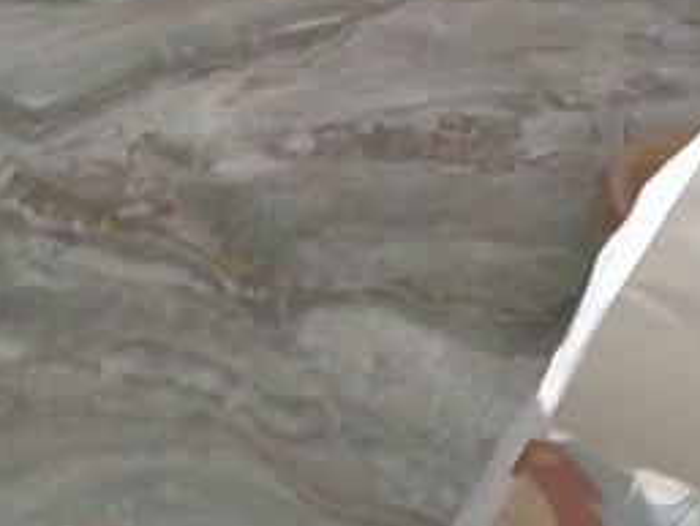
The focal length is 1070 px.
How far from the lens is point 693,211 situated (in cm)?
28.8

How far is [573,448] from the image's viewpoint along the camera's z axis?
192 mm

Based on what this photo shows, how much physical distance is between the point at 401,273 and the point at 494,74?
159 millimetres

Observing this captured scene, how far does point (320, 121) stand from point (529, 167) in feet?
0.389

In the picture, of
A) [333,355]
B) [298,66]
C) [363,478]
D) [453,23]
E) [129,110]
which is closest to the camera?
[363,478]

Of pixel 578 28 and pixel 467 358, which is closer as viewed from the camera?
pixel 467 358

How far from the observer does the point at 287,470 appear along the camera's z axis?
1.537 ft

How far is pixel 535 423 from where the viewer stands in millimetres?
199

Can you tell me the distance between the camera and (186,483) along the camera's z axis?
45.9 centimetres

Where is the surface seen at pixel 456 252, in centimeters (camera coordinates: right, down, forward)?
(5.4, -0.6, 54.6)

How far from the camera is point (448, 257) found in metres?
0.544

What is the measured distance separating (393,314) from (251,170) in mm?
108

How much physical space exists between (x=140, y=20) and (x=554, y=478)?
0.471 metres

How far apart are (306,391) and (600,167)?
0.220 metres

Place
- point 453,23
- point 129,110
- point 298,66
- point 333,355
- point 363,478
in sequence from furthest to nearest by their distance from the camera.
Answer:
point 453,23 → point 298,66 → point 129,110 → point 333,355 → point 363,478

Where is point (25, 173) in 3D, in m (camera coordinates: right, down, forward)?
(-0.158, -0.045, 0.536)

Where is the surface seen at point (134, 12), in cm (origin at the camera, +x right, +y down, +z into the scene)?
(-12.3, -14.4, 61.1)

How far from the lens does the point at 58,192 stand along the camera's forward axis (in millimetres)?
533

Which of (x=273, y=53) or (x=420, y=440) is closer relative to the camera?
(x=420, y=440)

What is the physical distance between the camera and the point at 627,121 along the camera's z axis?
62.0cm

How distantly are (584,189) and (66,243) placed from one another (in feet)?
0.891

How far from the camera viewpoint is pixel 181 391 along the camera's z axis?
0.482 m

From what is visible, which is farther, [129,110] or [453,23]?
[453,23]
